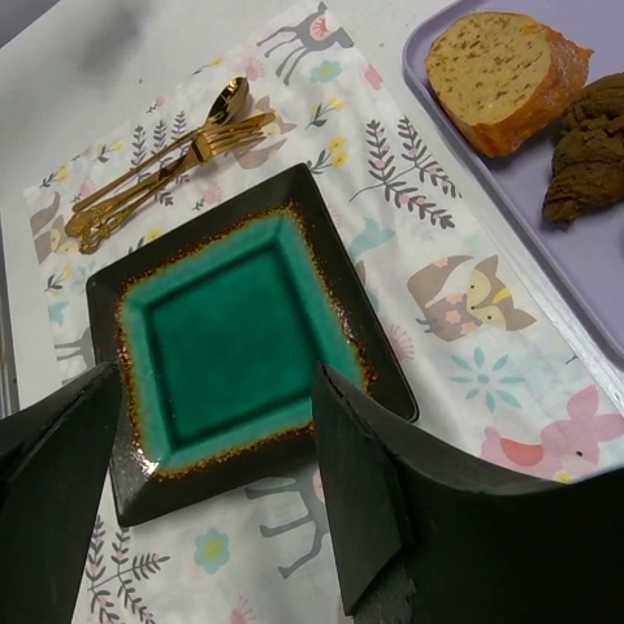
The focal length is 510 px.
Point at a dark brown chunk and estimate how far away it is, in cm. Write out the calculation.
Pixel: (609, 143)
Edges: (597, 81), (597, 209)
Size in the image = 209 − 81 = 128 px
Physical size ≈ 7.1 cm
Distance = focal length × physical size / size in the image = 510 × 7.1 / 128 = 28.3 cm
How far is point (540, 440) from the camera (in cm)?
26.9
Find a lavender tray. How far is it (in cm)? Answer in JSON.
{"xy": [599, 260], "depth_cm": 28.6}
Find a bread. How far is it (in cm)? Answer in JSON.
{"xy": [498, 79], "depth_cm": 31.2}
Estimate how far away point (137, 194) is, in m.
0.474
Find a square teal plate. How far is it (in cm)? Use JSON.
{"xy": [237, 338], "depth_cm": 36.5}
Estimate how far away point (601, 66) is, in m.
0.323
